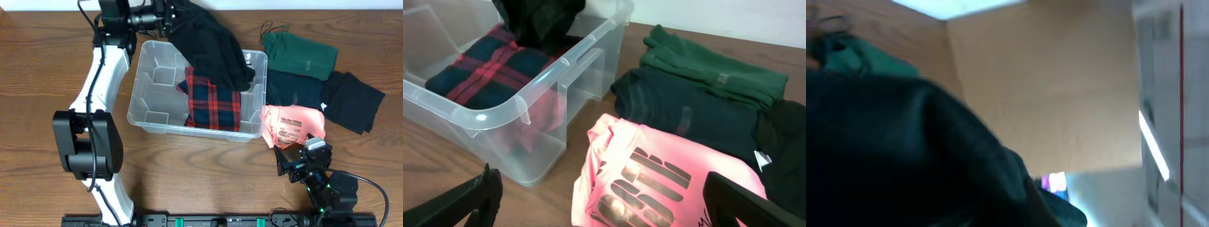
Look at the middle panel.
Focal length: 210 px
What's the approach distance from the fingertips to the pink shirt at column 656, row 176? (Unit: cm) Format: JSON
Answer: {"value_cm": 9.0}
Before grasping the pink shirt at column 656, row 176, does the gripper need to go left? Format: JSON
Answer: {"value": false}
